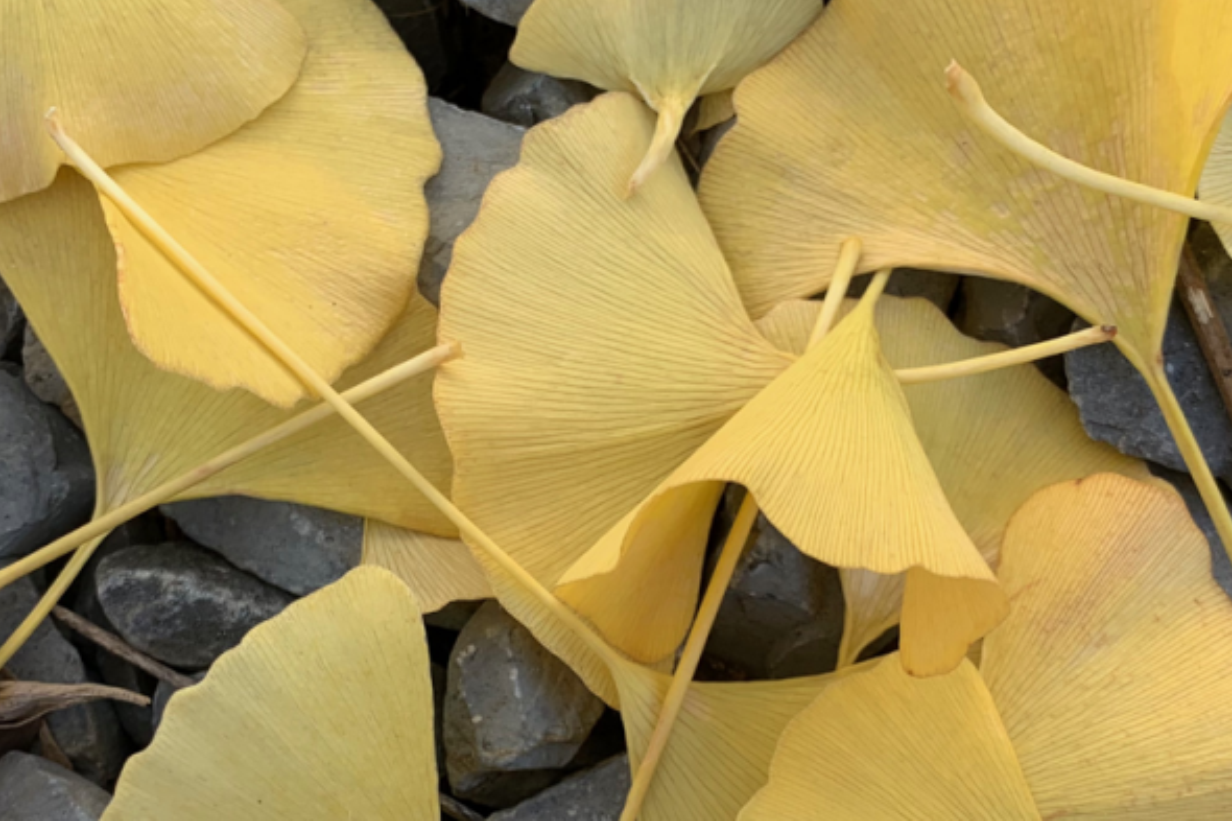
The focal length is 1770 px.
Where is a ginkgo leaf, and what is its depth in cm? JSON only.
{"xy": [589, 349], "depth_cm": 20.6}
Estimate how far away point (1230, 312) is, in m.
0.22
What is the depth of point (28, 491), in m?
0.22
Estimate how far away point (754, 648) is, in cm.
22.6
